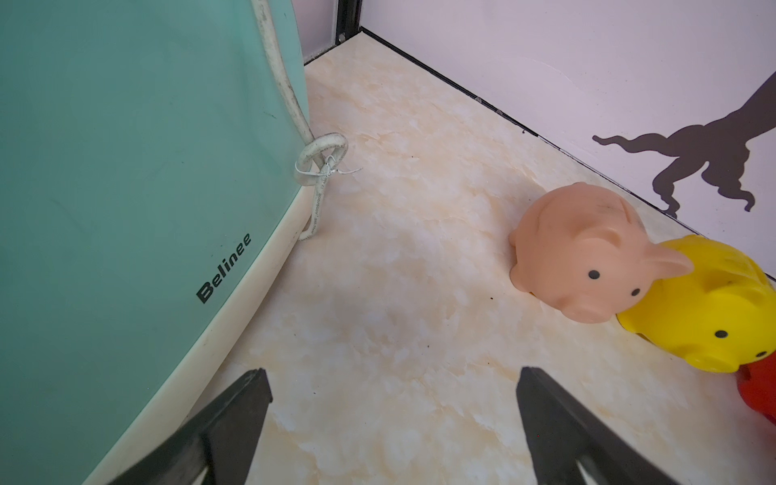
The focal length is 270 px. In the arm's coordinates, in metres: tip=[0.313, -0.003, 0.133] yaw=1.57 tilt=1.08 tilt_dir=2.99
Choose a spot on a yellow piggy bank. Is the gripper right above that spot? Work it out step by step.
Yellow piggy bank: pixel (704, 314)
Where the gripper would land: (345, 407)
Gap right in the image ~ 0.291 m
Gap up in the image ~ 0.062 m
Image right, in the arm's axes = (cos(yaw), sin(yaw)) = (cos(1.57), sin(1.57)) = (0.001, 1.000)
Image up, in the arm's axes = (-sin(yaw), cos(yaw)) = (-1.000, 0.001)
Move = gap right * image right + gap up * image up = 0.291 * (0.001, 1.000) + 0.062 * (-1.000, 0.001) = (-0.062, 0.291) m
Target = tip + move = (0.313, -0.003) + (-0.062, 0.291) = (0.251, 0.288) m
Length of the move = sqrt((-0.062)**2 + 0.291**2) = 0.298 m
Lined up (within 0.02 m)? 0.298 >= 0.02, so no
